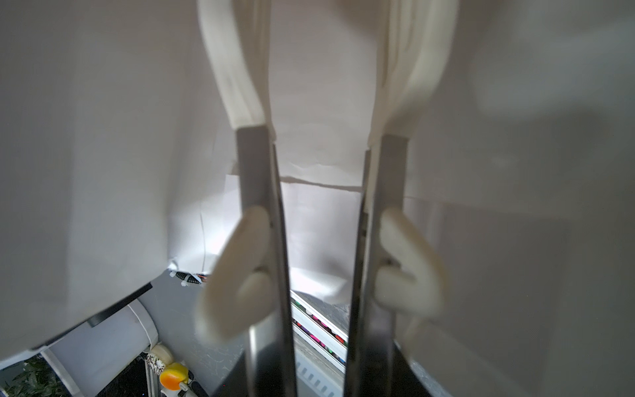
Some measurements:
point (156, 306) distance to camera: 48.5 centimetres
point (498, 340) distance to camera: 17.3 centimetres
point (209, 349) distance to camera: 42.6 centimetres
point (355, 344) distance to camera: 6.7 centimetres
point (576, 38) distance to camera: 10.8 centimetres
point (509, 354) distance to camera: 17.2 centimetres
